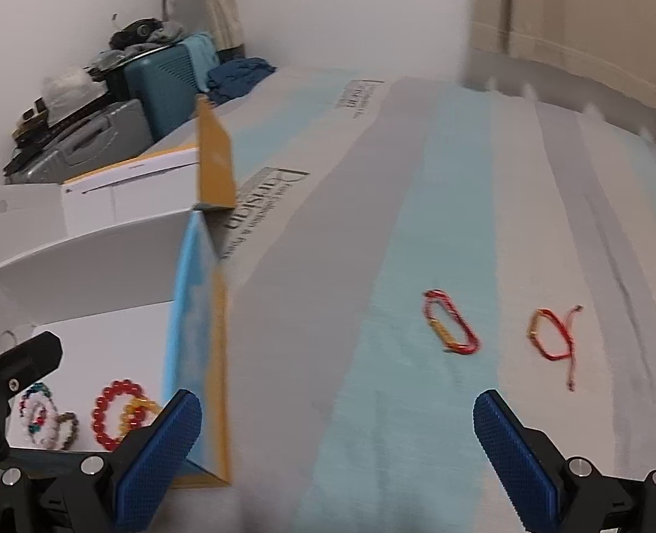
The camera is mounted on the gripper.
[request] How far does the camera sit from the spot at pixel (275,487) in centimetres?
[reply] 23.0 cm
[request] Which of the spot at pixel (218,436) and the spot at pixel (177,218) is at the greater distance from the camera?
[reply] the spot at pixel (177,218)
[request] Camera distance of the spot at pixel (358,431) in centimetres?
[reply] 26.3 cm
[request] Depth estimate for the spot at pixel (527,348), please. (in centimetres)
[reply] 30.1 cm
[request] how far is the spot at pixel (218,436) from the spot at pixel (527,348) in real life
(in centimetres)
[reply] 31.0 cm
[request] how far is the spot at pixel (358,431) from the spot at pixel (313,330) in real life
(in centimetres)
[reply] 11.6 cm
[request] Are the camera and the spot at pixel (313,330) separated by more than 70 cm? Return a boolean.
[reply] false
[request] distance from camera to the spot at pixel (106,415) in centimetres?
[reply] 27.3 cm
